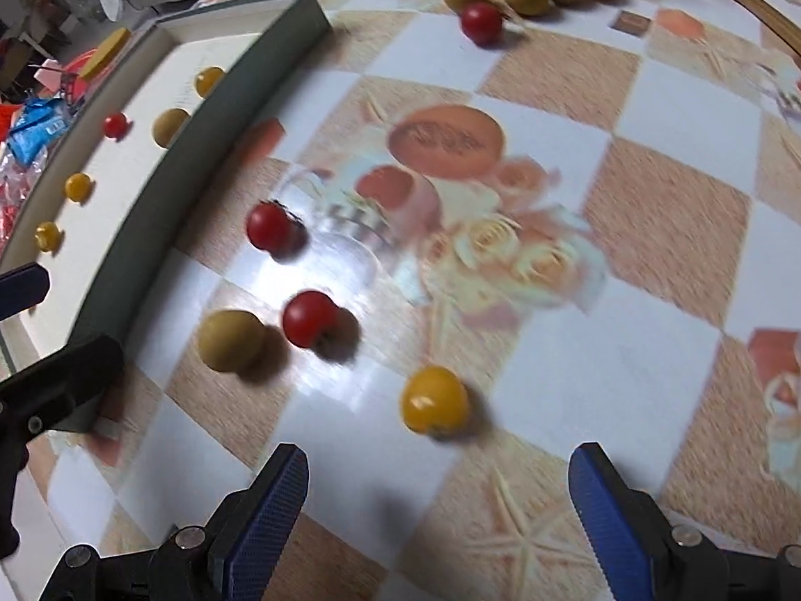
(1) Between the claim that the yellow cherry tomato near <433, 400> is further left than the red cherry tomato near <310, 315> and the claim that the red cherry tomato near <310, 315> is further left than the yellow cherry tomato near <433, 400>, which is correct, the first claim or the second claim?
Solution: the second claim
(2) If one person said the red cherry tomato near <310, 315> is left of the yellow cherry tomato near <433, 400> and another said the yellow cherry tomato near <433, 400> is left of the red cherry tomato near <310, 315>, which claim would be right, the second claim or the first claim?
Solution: the first claim
